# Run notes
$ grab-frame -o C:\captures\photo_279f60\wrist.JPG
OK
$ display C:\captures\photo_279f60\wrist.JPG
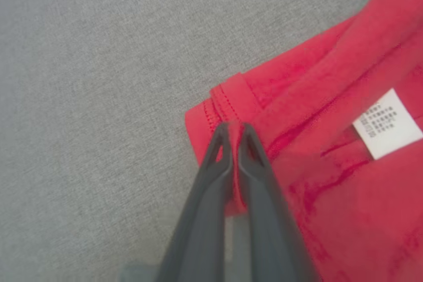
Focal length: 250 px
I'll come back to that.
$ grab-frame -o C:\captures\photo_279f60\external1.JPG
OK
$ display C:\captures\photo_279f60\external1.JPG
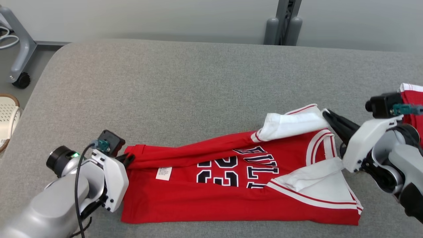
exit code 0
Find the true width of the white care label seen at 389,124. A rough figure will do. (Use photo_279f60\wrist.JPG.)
It's about 3 centimeters across.

